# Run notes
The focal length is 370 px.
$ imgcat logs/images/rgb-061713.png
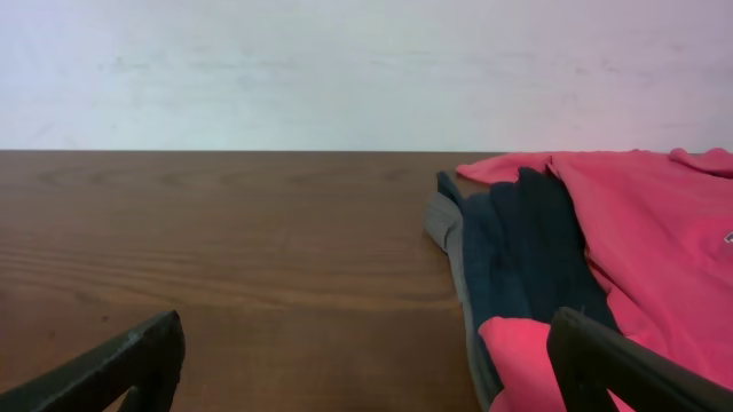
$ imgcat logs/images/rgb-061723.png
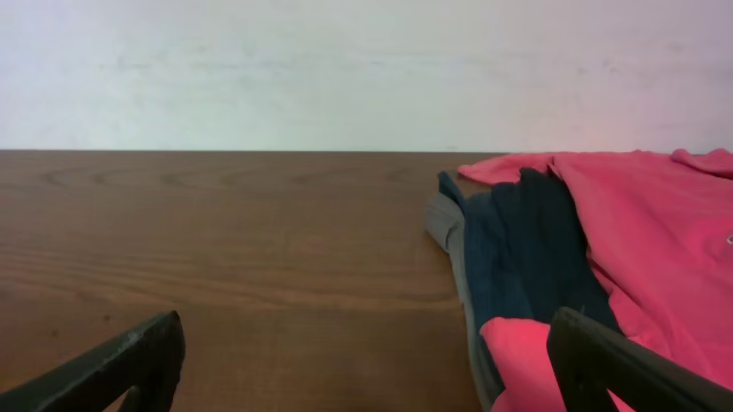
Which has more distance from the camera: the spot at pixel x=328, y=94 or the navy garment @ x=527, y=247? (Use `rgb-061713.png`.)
That's the spot at pixel x=328, y=94.
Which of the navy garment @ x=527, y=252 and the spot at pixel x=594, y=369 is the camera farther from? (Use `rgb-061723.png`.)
The navy garment @ x=527, y=252 is deeper.
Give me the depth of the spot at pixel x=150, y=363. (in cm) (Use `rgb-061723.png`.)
That's 8.1 cm.
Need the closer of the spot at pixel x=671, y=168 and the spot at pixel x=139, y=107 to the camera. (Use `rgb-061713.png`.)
The spot at pixel x=671, y=168 is nearer the lens.
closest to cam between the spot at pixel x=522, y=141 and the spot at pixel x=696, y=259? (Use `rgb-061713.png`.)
The spot at pixel x=696, y=259, it seems.
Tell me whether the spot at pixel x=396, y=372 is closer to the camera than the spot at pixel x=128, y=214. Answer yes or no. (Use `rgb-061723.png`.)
Yes
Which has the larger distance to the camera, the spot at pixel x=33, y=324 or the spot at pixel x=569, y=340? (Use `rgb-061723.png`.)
The spot at pixel x=33, y=324 is further.
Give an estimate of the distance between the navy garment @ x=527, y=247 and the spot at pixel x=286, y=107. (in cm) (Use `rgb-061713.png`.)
approx 40.0 cm
